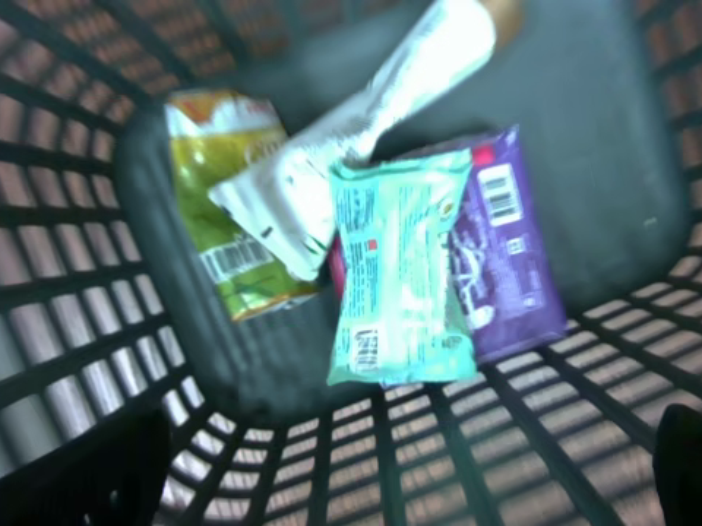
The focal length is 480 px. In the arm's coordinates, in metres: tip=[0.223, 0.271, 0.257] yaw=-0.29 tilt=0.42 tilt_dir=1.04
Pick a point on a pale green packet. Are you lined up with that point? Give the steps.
Pale green packet: pixel (404, 344)
Where the gripper would land: (369, 309)
Offset right in the picture ≈ 0.019 m
Offset up in the picture ≈ -0.017 m
Picture right, in the arm's axes = (cos(yaw), sin(yaw)) = (cos(-0.29), sin(-0.29)) = (0.958, -0.286)
Picture up, in the arm's axes = (-sin(yaw), cos(yaw)) = (0.286, 0.958)
Move = offset right × picture right + offset up × picture up = 0.019 × (0.958, -0.286) + (-0.017) × (0.286, 0.958) = (0.013, -0.022) m
New position = tip + move = (0.223, 0.271) + (0.013, -0.022) = (0.236, 0.249) m
Length of the move = √(0.013² + (-0.022)²) = 0.026 m
Lined up (within 0.02 m)? 0.026 ≥ 0.02, so no
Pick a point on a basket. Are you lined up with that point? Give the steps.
Basket: pixel (686, 103)
Where the gripper would land: (369, 309)
Offset right in the picture ≈ 0.200 m
Offset up in the picture ≈ 0.125 m
Picture right, in the arm's axes = (cos(yaw), sin(yaw)) = (cos(-0.29), sin(-0.29)) = (0.958, -0.286)
Picture up, in the arm's axes = (-sin(yaw), cos(yaw)) = (0.286, 0.958)
Move = offset right × picture right + offset up × picture up = 0.200 × (0.958, -0.286) + 0.125 × (0.286, 0.958) = (0.227, 0.063) m
New position = tip + move = (0.223, 0.271) + (0.227, 0.063) = (0.450, 0.334) m
Length of the move = √(0.227² + 0.063²) = 0.236 m
Lined up (within 0.02 m)? 0.236 ≥ 0.02, so no
